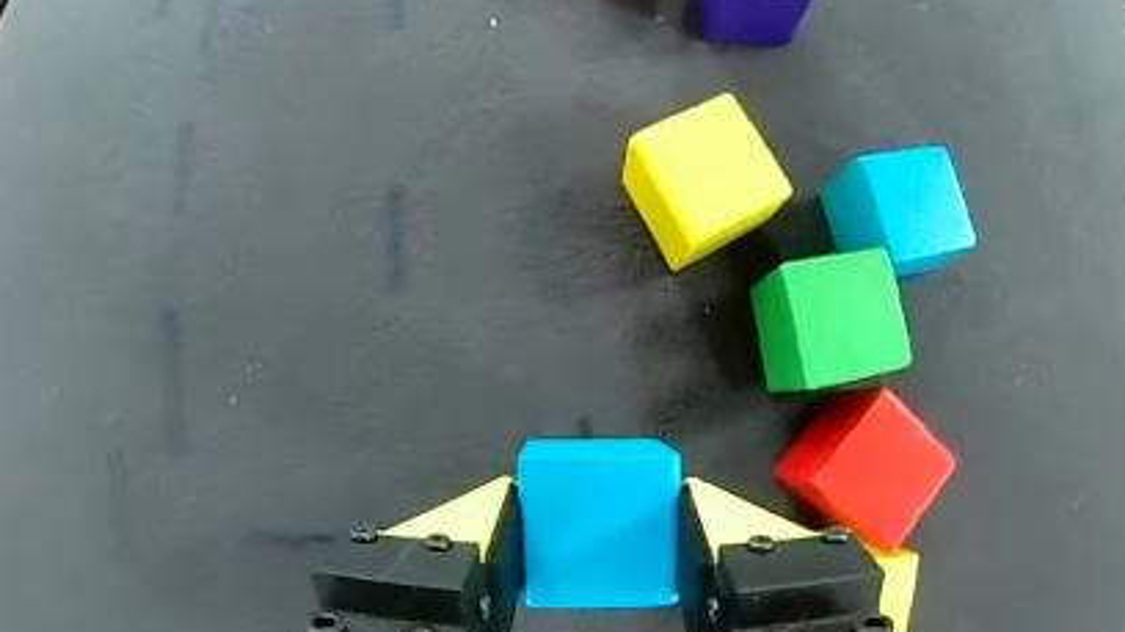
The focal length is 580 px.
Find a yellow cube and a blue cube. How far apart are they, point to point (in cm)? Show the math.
Yellow cube: pixel (701, 178), depth ≈ 13.5 cm
Blue cube: pixel (892, 200), depth ≈ 13.5 cm
Difference in the image plane ≈ 5.1 cm
Depth difference = 13.5 - 13.5 = 0.0 cm
Straight-line distance = sqrt(difference in the image plane^2 + depth difference^2) = sqrt(5.1^2 + 0.0^2) = 5.1 cm
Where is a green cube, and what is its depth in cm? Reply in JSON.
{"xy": [831, 324], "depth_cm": 12.8}
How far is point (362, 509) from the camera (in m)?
0.144
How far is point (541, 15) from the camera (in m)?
0.181
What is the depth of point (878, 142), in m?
0.173
